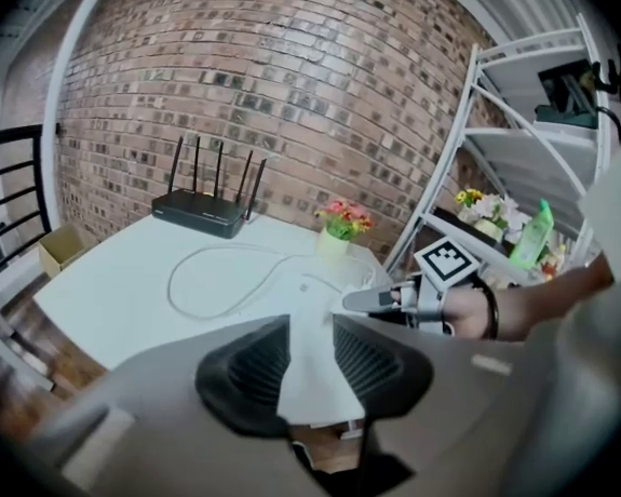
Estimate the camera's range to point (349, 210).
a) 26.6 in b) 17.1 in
b) 17.1 in
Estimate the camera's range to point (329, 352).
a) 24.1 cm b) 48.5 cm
a) 24.1 cm
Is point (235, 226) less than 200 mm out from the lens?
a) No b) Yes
a) No
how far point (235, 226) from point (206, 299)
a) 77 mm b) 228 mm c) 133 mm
b) 228 mm
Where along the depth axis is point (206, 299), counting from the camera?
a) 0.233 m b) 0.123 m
a) 0.233 m
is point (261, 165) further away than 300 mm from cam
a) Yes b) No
a) Yes
